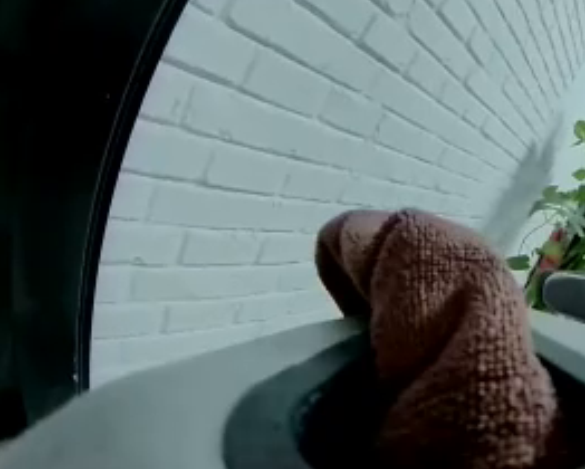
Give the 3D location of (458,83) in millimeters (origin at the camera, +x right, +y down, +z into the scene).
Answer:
(326, -311, 588)

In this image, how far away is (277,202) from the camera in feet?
1.754

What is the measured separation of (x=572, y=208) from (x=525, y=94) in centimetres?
51.2

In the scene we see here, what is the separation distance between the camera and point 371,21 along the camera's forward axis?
415mm

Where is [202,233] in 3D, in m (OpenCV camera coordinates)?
(-0.122, 0.000, 0.499)

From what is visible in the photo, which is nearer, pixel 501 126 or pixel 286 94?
pixel 286 94

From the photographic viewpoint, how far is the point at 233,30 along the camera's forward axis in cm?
35.2

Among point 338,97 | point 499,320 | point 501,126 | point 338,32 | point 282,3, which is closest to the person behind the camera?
point 499,320

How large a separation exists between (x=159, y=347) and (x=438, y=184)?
0.661 m

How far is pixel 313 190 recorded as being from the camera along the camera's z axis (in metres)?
0.559

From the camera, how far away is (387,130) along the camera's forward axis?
1.852 feet

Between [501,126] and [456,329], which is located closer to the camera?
[456,329]

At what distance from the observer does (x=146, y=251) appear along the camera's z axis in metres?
0.468

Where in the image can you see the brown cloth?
(443, 356)

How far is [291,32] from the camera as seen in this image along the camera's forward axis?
380 millimetres

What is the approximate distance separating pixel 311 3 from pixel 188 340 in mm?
538

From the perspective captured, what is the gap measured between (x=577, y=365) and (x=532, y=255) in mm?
1638

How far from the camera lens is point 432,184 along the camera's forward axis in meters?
0.747
